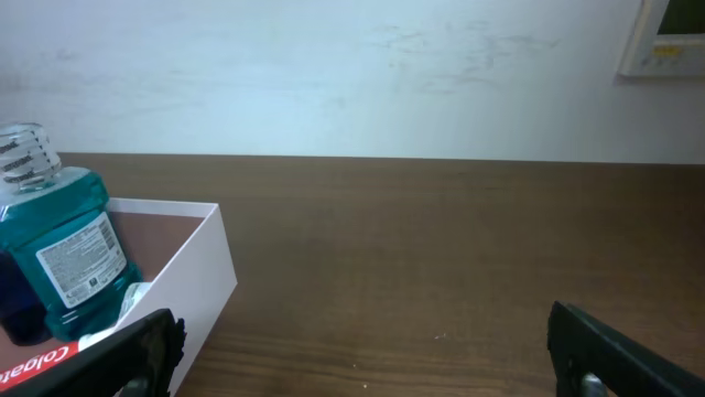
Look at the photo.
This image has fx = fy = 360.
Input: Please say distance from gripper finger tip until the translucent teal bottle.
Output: 27.0 centimetres
